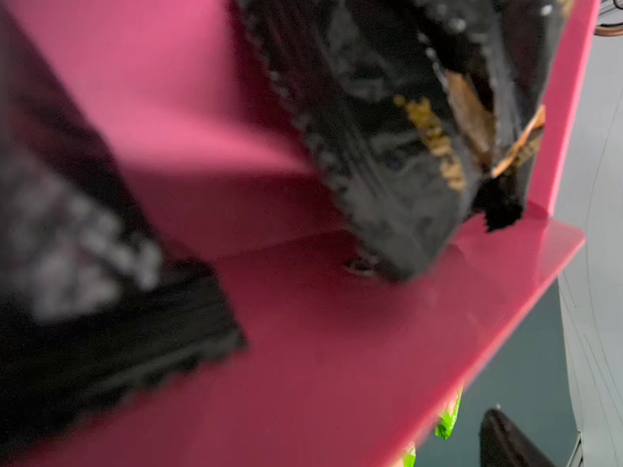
(1) Is it point (471,461) or point (619,75) that's closer to the camera?
Solution: point (471,461)
(2) Which is farther away in this picture, point (622,76) or point (542,384)?
Solution: point (622,76)
(3) Of the two, point (587,315) and point (501,429), which one is farther back?
Solution: point (587,315)
(4) How far into the scene is point (617,286), counting from the camera?
Solution: about 51.1 centimetres
(5) I'm wondering how far point (587,315) is from point (471,461).
Solution: about 44.2 centimetres
(6) What's the distance between point (617,286) and point (622,76)?
Solution: about 34.1 centimetres
